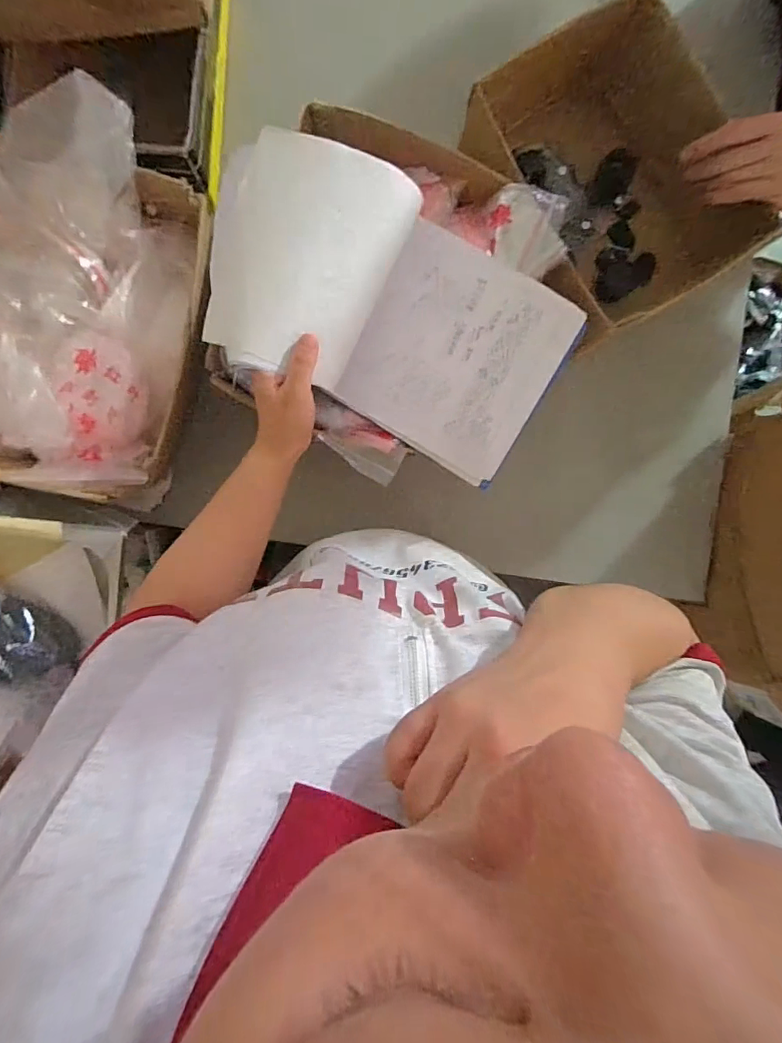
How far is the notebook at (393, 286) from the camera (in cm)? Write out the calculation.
Edge pixels: (220, 185), (562, 366)
True size ~ 38.8 cm
Size in the image = sqrt((562 - 220)**2 + (366 - 185)**2) = 387 px
Focal length ~ 470 px
Distance = focal length * true size / size in the image = 470 * 38.8 / 387 = 47.1 cm
